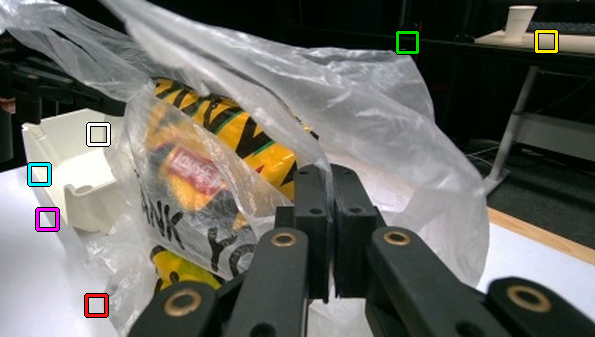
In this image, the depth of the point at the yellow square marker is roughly 0.956 m.
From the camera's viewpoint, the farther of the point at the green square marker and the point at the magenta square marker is the point at the green square marker.
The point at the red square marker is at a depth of 0.292 m.
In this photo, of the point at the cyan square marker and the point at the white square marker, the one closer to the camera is the point at the cyan square marker.
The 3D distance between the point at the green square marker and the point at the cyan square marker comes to 1.118 m.
